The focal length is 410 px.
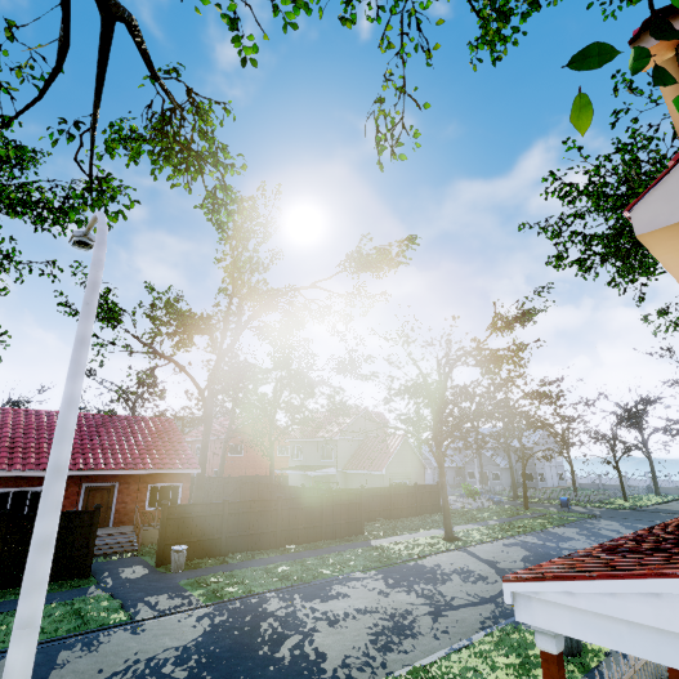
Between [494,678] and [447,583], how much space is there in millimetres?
7807

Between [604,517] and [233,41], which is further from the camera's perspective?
[604,517]

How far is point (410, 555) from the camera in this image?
2092 centimetres

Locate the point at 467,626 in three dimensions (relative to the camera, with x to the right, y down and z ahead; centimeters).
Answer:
(370, 842, 1257)

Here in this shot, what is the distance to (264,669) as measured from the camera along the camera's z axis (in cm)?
979

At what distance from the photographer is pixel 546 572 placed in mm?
3711

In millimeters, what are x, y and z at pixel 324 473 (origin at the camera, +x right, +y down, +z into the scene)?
(-1576, 12579, 39338)

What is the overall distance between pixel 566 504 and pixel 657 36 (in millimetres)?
45470

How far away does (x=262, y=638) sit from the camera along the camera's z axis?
11395 mm

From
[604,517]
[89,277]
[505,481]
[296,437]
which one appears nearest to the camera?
[89,277]

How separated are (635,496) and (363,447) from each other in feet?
128

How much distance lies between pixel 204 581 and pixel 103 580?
3.79 m

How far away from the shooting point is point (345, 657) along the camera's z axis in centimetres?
1046

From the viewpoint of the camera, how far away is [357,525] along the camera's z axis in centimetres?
2539

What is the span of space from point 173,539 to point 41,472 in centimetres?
783

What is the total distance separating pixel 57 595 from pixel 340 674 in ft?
34.8

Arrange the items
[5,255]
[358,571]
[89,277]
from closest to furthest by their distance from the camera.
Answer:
1. [89,277]
2. [358,571]
3. [5,255]

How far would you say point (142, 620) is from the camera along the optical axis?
490 inches

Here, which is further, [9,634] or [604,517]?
[604,517]

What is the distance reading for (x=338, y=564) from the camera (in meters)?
19.1

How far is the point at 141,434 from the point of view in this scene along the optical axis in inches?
1040

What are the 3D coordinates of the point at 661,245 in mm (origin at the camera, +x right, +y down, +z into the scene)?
(2530, -747, 3319)

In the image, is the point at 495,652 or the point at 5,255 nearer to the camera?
the point at 495,652
